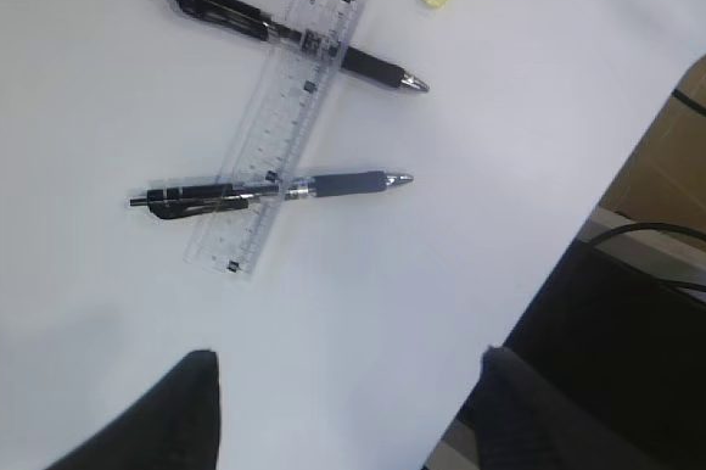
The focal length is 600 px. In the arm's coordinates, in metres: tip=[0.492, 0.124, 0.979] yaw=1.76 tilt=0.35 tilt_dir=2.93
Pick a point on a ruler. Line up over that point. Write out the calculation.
Ruler: pixel (229, 239)
Going straight down, the gripper lands at: (291, 276)
Error right in the picture ~ -0.034 m
Error up in the picture ~ 0.021 m
Picture right, in the arm's axes = (cos(yaw), sin(yaw)) = (cos(1.76), sin(1.76)) = (-0.188, 0.982)
Picture up, in the arm's axes = (-sin(yaw), cos(yaw)) = (-0.982, -0.188)
Move = error right * picture right + error up * picture up = -0.034 * (-0.188, 0.982) + 0.021 * (-0.982, -0.188) = (-0.014, -0.037) m
New position = tip + move = (0.492, 0.124) + (-0.014, -0.037) = (0.478, 0.087) m
Length of the move = sqrt((-0.014)**2 + (-0.037)**2) = 0.040 m
Lined up before the move (within 0.02 m)? 0.040 >= 0.02, so no
